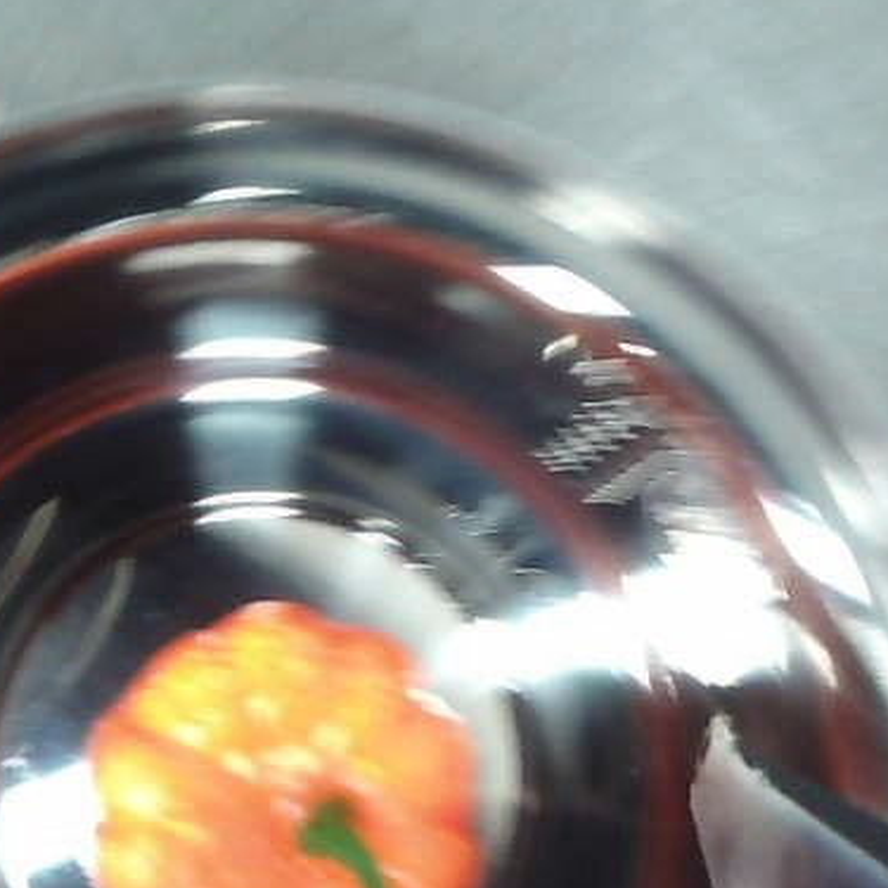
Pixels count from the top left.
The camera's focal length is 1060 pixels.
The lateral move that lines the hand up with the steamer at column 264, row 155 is 12 mm to the left.
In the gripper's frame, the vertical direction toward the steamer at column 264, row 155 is up.
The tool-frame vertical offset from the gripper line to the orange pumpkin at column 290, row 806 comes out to 40 mm down.
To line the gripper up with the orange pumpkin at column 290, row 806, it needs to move 6 mm to the left.
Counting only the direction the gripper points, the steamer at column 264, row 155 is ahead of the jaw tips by 103 mm.
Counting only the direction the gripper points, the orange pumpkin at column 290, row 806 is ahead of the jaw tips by 48 mm.
